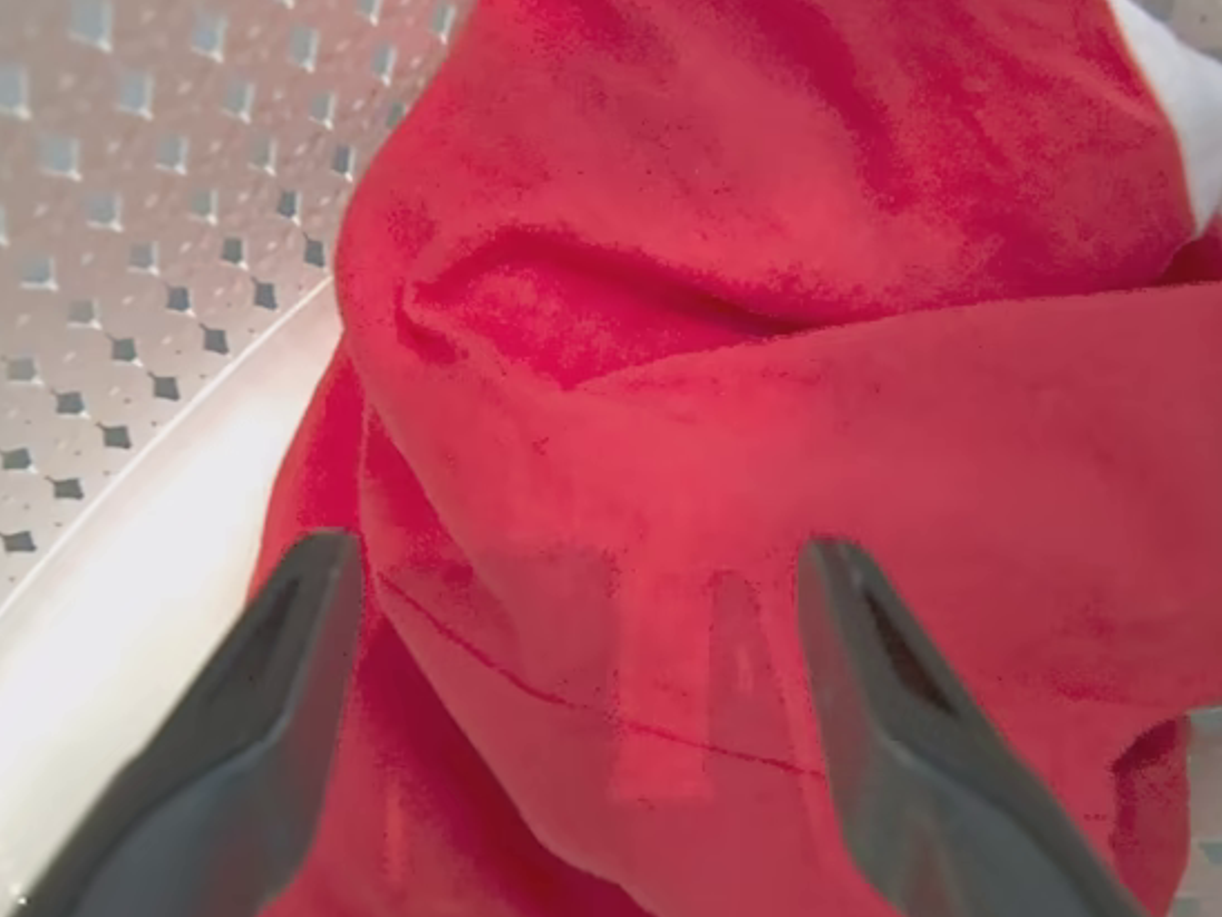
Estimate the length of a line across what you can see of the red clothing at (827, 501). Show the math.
True span ≈ 16.4 cm
Opposite edges: (343, 224), (1187, 708)
Apparent span = √((1187 − 343)² + (708 − 224)²) = 973 px
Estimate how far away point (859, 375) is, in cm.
15.9
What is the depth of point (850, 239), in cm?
16.3
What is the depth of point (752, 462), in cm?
15.7
